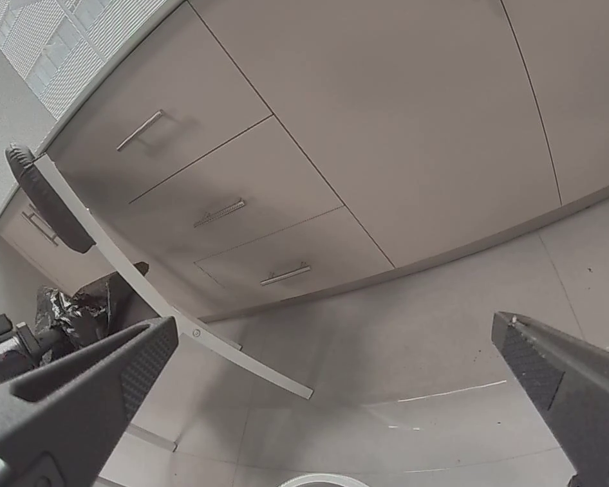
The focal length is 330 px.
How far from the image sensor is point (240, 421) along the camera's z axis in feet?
2.871

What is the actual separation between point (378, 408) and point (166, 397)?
2.493ft

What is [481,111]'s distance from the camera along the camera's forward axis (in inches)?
17.11

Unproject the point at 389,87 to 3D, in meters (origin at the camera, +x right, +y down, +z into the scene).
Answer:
(0.123, -0.221, 0.433)

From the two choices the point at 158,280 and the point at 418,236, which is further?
the point at 158,280

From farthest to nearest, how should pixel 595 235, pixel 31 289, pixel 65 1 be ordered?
pixel 31 289 > pixel 65 1 > pixel 595 235

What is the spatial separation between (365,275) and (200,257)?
1.321ft

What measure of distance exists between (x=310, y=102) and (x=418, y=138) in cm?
18.3

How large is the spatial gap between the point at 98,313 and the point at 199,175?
0.362 metres

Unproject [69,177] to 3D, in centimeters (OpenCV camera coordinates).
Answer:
(-56.4, -12.7, 69.4)

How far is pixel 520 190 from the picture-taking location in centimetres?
53.5

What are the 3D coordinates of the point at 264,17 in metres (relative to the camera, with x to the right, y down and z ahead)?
(-0.060, -0.302, 0.381)

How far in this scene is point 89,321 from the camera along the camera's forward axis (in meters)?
0.646

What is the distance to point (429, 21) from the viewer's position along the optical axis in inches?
13.78

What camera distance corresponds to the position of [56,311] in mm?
676

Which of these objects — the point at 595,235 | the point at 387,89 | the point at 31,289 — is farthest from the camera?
the point at 31,289

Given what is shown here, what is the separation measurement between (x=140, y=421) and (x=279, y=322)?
2.117ft

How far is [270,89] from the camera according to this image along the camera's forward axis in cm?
46.4

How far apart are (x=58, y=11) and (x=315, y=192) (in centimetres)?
114.3

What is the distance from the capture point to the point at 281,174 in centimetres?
59.0

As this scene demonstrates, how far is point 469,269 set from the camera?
0.748 m

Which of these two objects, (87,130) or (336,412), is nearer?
(87,130)

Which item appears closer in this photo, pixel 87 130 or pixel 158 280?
pixel 87 130
